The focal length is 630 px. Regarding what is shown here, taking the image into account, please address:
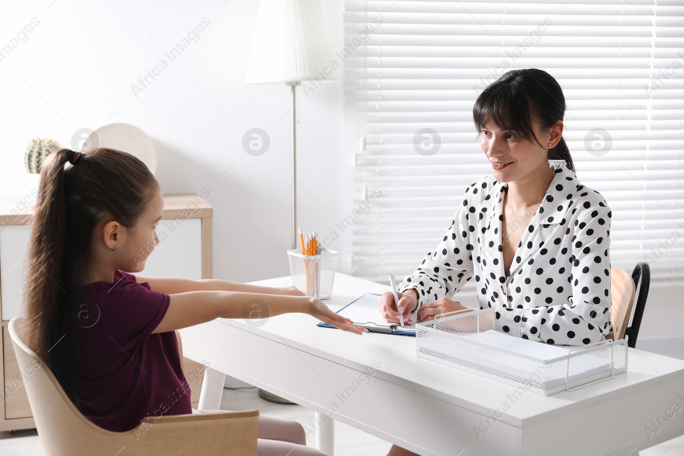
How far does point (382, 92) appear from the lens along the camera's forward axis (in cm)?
296

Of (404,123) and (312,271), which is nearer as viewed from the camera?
(312,271)

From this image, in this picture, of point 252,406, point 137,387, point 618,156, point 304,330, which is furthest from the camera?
point 618,156

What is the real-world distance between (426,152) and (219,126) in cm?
99

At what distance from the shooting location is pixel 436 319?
133 centimetres

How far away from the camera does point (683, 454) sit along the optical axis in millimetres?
2379

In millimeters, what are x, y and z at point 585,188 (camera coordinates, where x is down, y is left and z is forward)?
(-101, -627, 1615)

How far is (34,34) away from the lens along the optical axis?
2.62 m

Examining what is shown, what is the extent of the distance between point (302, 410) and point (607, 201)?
1.89 meters

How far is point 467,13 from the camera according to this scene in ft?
9.89

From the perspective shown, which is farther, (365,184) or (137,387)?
(365,184)

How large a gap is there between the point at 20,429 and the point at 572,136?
283cm

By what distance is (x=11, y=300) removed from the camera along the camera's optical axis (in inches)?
92.4

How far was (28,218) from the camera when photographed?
7.77 feet

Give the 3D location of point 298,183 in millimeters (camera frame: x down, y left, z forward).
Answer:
(-209, 206, 2977)

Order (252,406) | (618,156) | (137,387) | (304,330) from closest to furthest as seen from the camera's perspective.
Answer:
1. (137,387)
2. (304,330)
3. (252,406)
4. (618,156)

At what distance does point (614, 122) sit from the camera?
324 centimetres

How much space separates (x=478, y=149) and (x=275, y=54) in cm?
113

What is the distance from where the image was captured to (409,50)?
9.72 feet

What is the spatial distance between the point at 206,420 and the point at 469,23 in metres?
2.49

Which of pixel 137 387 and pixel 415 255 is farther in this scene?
pixel 415 255

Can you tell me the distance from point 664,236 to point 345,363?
2737 mm

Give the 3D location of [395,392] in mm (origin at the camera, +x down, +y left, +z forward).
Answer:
(308, -100, 1174)
